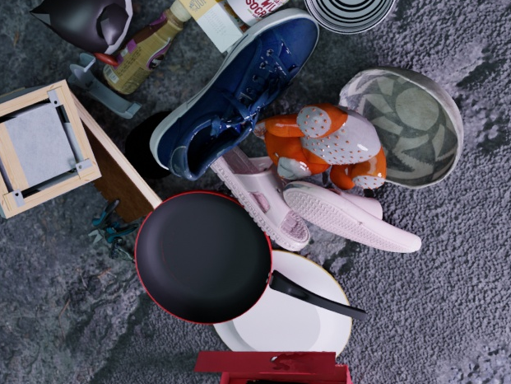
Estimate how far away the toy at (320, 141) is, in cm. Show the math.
Opposite edges: (255, 134), (378, 135)
Real size parallel to the image plane ≈ 16.8 cm
Size in the image = √((378 − 255)² + (135 − 134)²) = 123 px
Focal length ≈ 760 px
Distance from the camera = focal length × real size ÷ size in the image = 760 × 16.8 ÷ 123 = 103.8 cm
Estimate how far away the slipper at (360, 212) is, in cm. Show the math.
Opposite edges: (282, 194), (422, 241)
Real size parallel to the image plane ≈ 20.6 cm
Size in the image = √((422 − 282)² + (241 − 194)²) = 148 px
Distance from the camera = focal length × real size ÷ size in the image = 760 × 20.6 ÷ 148 = 105.8 cm
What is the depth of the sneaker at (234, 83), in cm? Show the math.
Opposite edges: (311, 15), (165, 169)
Real size parallel to the image plane ≈ 28.4 cm
Size in the image = √((311 − 165)² + (169 − 15)²) = 212 px
Distance from the camera = focal length × real size ÷ size in the image = 760 × 28.4 ÷ 212 = 101.8 cm
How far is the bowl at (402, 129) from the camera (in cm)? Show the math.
Opposite edges: (368, 68), (439, 182)
Real size parallel to the image plane ≈ 17.9 cm
Size in the image = √((439 − 368)² + (182 − 68)²) = 134 px
Distance from the camera = focal length × real size ÷ size in the image = 760 × 17.9 ÷ 134 = 101.5 cm
